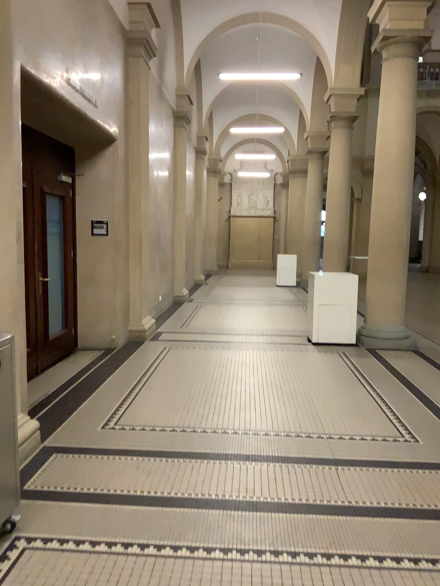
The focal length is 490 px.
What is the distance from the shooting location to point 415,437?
3.71 meters

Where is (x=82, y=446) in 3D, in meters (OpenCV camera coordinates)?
(-0.97, 1.09, 3.42)

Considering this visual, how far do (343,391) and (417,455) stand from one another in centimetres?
130

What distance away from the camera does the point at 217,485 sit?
9.63 feet

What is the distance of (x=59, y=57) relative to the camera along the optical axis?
4.29 meters

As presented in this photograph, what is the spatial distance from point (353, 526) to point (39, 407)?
2849mm

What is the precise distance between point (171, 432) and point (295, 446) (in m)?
0.94

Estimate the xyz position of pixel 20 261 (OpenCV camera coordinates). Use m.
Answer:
(-1.36, -0.21, 3.31)

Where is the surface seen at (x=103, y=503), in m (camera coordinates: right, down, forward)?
(-0.65, 1.17, 2.68)

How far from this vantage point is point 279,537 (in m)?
2.41

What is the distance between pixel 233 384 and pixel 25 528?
8.93 feet

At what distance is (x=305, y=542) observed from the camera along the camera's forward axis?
2.39 m

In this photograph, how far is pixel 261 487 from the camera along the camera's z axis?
294 cm

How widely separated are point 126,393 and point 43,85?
280cm

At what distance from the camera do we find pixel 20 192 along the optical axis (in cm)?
325

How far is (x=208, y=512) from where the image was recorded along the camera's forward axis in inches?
103

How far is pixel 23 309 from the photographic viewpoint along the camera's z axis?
3.39m
